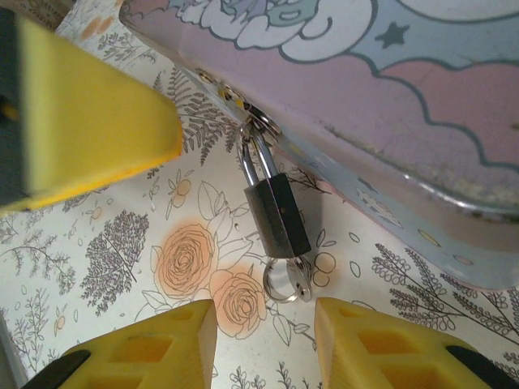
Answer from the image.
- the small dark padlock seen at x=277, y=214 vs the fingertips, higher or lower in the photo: Higher
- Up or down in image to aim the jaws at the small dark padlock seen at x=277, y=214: Up
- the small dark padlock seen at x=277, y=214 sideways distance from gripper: 5 millimetres to the right
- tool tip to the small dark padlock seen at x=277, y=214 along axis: 27 millimetres
